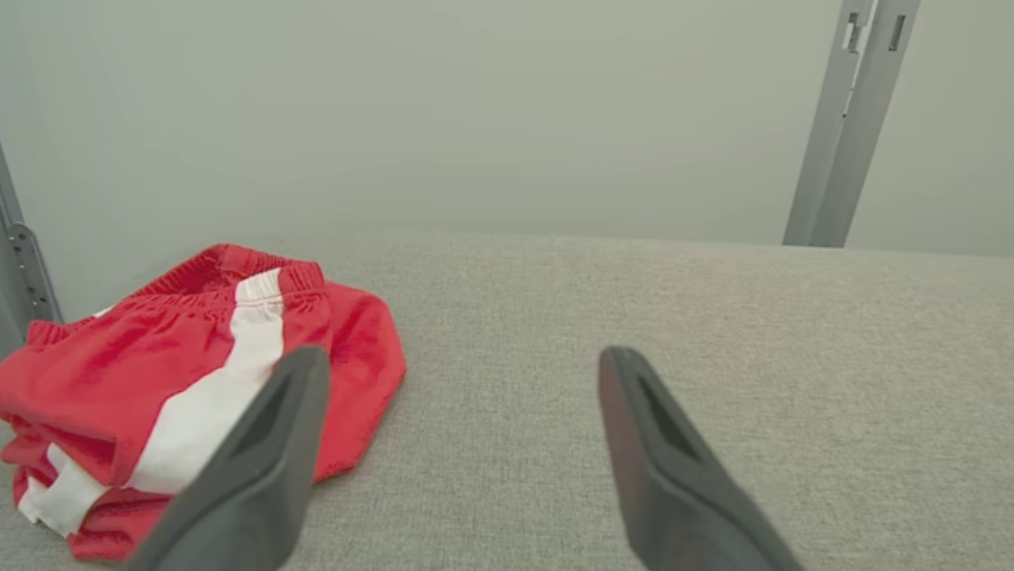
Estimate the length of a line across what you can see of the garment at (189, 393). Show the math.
Real span ≈ 18.8 cm
Edge pixels: (9, 463), (389, 316)
Apparent span = √((389 - 9)² + (463 - 316)²) = 407 px
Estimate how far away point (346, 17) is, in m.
0.72
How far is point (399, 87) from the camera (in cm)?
75.3
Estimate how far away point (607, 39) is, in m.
0.71
